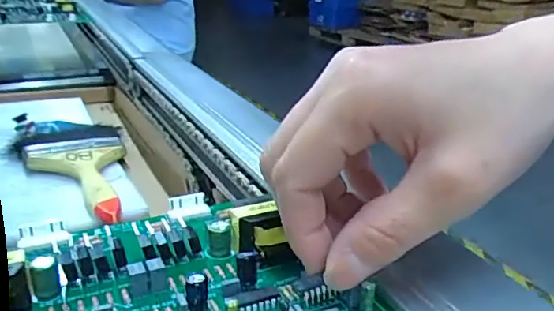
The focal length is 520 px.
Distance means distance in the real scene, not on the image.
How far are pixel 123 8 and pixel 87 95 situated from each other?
34.24 inches

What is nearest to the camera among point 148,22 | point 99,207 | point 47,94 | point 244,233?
point 244,233

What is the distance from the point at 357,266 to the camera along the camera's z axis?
0.180 metres

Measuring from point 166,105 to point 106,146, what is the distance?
14.2 cm

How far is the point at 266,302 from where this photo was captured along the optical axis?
0.191 m

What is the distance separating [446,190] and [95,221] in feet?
1.087

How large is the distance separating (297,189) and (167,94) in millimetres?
285

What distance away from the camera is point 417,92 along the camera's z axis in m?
0.164

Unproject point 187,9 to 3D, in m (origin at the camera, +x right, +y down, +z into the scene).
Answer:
(-0.287, -0.470, 1.658)

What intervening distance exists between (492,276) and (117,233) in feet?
0.520

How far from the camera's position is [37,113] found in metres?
0.695

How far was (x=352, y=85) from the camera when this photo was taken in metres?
0.166

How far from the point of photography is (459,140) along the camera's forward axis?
0.532ft

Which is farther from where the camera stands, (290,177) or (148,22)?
(148,22)

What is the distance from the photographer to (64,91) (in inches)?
28.59

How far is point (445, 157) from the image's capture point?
16.2cm

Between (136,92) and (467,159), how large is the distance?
42.6 centimetres

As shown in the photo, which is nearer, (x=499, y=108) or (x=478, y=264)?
(x=499, y=108)

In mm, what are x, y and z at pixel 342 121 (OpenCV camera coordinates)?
(21, -11, 166)

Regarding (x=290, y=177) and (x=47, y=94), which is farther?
(x=47, y=94)

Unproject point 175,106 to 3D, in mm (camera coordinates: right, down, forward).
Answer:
(-81, -39, 414)

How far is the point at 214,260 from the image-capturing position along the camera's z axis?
21.8 centimetres

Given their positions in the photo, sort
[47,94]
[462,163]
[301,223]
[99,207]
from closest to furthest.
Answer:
1. [462,163]
2. [301,223]
3. [99,207]
4. [47,94]
